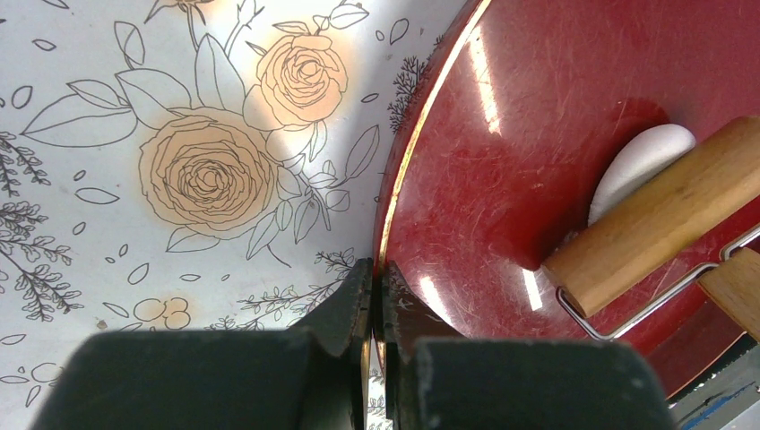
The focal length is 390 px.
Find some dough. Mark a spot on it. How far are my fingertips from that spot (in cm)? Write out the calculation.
Where the fingertips would meet: pixel (376, 267), depth ≈ 14.9 cm
Dough: pixel (638, 159), depth ≈ 15.8 cm
Ahead = object depth - fingertip depth = 15.8 - 14.9 = 0.9 cm
Right of the fingertips ≈ 10.8 cm
Down from the fingertips ≈ -4.3 cm
Straight-line distance = √(ahead² + right² + down²) = √(0.9² + 10.8² + (-4.3)²) = 11.7 cm
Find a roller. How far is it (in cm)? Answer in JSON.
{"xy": [659, 219], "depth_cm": 15.1}
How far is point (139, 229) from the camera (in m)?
0.118
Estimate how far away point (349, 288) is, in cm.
10.8
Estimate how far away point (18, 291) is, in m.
0.112
